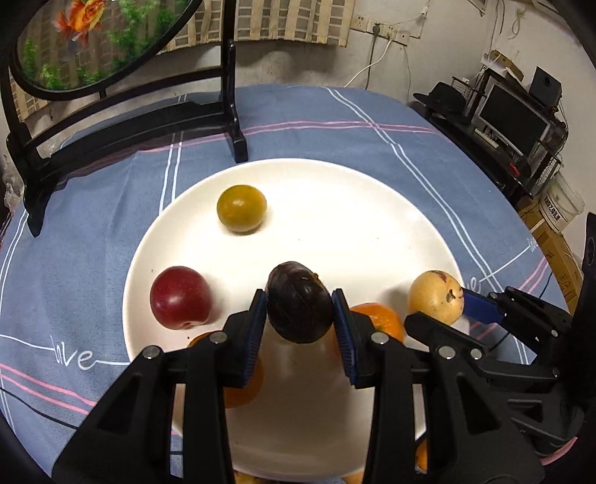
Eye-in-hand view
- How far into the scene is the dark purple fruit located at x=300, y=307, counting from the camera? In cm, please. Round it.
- 10 centimetres
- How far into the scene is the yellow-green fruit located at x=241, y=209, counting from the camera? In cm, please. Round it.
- 17 centimetres
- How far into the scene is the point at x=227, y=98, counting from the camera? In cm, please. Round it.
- 25 centimetres
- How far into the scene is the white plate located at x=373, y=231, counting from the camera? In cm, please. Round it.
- 20 centimetres
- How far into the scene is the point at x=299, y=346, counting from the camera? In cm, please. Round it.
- 14 centimetres
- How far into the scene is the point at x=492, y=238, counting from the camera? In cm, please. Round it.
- 23 centimetres
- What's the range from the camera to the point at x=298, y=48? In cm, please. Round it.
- 70 centimetres
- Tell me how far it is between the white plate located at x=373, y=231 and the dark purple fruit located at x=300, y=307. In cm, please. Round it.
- 13 centimetres
